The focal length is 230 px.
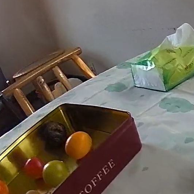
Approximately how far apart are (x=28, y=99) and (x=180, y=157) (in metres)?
2.79

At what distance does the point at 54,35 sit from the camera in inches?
106.74

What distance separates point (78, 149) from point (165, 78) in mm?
209

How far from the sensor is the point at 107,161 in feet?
0.82

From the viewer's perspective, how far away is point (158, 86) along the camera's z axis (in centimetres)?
42.6

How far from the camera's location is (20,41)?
2.73 metres

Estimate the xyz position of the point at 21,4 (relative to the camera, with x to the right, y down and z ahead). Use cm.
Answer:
(-103.7, -120.8, 262.9)

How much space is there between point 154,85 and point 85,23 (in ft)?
5.65

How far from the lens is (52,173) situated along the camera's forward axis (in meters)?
0.27

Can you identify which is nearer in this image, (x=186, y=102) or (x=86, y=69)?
(x=186, y=102)

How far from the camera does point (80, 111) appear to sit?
0.38 m

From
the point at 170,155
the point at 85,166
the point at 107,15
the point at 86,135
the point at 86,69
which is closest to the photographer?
the point at 85,166

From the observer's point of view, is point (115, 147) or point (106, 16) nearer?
point (115, 147)

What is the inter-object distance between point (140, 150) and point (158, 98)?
0.14m

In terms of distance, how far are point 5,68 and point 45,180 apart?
2.70 metres

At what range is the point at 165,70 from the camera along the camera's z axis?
0.41 meters

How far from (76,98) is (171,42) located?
25.1 centimetres

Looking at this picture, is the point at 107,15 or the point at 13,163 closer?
the point at 13,163

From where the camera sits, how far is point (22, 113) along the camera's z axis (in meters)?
2.03

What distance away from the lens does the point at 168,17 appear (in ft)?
3.94

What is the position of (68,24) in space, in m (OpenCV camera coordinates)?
(-0.337, -0.765, 2.292)

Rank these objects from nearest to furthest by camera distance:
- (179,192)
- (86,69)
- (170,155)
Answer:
(179,192), (170,155), (86,69)

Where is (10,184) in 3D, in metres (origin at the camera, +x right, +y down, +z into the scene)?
(-0.155, 0.129, 0.342)
